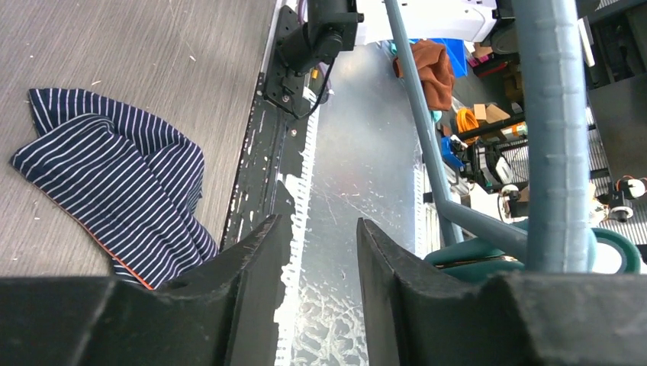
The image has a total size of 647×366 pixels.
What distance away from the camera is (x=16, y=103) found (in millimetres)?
283

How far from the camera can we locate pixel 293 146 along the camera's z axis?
52.1 centimetres

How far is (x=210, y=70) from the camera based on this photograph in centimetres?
44.0

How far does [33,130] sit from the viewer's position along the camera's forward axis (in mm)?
289

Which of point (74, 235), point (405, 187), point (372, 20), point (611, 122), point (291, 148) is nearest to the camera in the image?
point (74, 235)

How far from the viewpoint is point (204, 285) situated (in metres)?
0.07

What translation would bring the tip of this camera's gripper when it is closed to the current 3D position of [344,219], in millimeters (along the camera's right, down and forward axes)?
(40, 43, 426)

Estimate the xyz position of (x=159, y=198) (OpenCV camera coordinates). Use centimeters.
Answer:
(-15.5, 1.3, 31.1)

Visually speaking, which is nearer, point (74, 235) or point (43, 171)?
point (43, 171)

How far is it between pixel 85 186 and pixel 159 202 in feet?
0.20

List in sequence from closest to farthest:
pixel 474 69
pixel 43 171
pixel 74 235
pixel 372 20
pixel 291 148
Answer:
pixel 43 171 → pixel 74 235 → pixel 372 20 → pixel 291 148 → pixel 474 69

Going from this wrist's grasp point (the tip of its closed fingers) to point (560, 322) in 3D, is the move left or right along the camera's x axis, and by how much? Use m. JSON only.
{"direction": "right", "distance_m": 0.025}

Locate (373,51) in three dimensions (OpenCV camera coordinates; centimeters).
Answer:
(12.2, -32.4, 79.6)

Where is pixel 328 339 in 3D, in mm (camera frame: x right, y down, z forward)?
(8, 229, 487)

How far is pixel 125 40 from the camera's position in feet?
1.19

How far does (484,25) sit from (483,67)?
5.11 m

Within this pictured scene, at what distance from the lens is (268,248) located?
0.346 feet

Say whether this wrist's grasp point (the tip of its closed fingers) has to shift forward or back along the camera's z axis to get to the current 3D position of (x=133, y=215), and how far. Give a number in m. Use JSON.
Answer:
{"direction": "forward", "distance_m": 0.151}

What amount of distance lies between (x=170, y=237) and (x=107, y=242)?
5.3 centimetres

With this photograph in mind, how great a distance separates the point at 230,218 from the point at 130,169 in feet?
0.47

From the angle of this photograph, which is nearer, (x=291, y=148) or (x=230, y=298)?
(x=230, y=298)

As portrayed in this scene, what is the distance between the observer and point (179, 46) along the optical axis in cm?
41.3

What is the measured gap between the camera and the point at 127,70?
0.36 metres

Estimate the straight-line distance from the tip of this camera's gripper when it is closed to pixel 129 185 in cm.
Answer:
22.8

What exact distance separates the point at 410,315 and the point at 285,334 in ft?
1.37

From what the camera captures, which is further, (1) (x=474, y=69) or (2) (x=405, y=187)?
(1) (x=474, y=69)

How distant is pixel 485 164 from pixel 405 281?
4.09m
